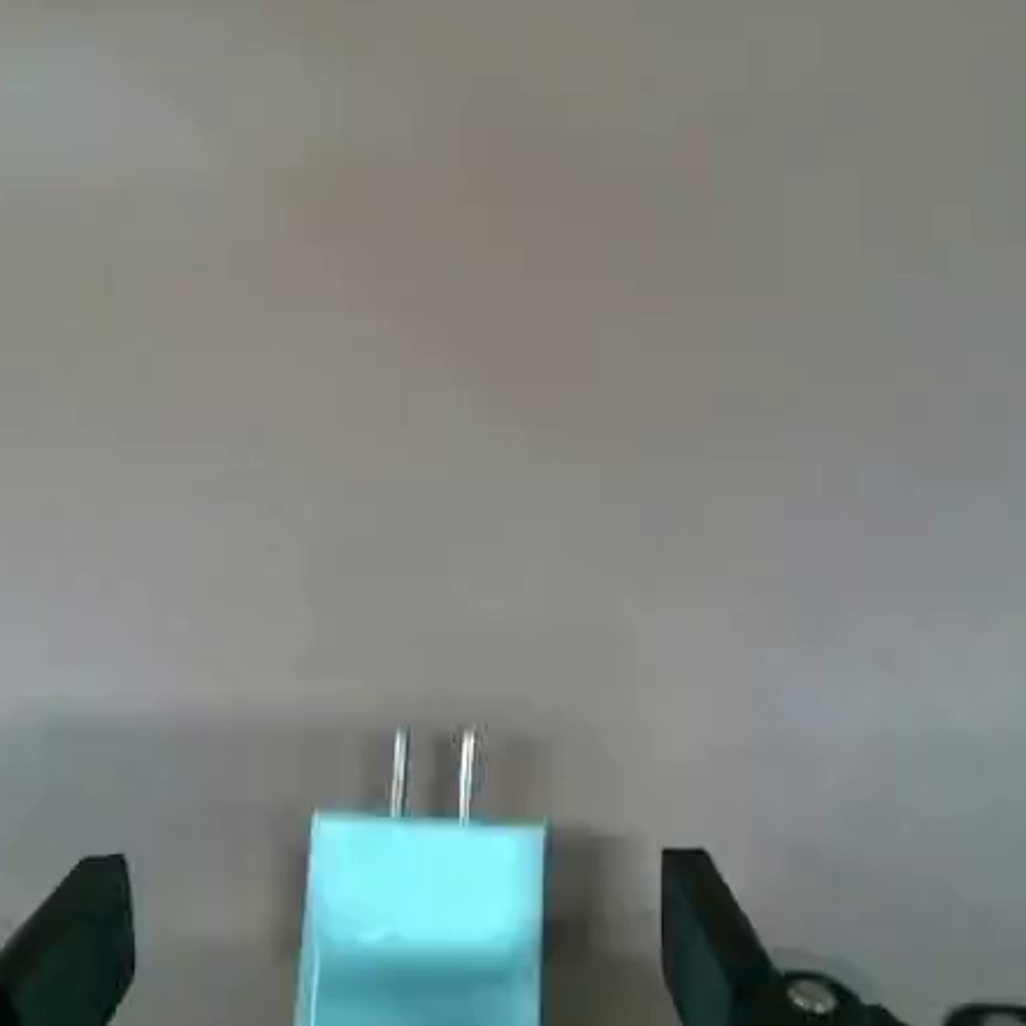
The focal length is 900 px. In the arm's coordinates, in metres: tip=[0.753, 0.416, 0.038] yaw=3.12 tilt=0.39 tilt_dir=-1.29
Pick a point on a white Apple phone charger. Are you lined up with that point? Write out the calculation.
White Apple phone charger: at (423, 938)
Spot straight below the gripper: (406, 856)
Error right in the image ~ 0.002 m
Error up in the image ~ -0.013 m
Image right, in the arm's axes = (cos(yaw), sin(yaw)) = (cos(3.12), sin(3.12)) = (-1.000, 0.022)
Image up, in the arm's axes = (-sin(yaw), cos(yaw)) = (-0.022, -1.000)
Move = error right * image right + error up * image up = 0.002 * (-1.000, 0.022) + (-0.013) * (-0.022, -1.000) = (-0.002, 0.013) m
Target = tip + move = (0.753, 0.416) + (-0.002, 0.013) = (0.751, 0.429) m
Distance to move = sqrt((-0.002)**2 + 0.013**2) = 0.013 m
Lined up (within 0.02 m)? 0.013 < 0.02, so yes
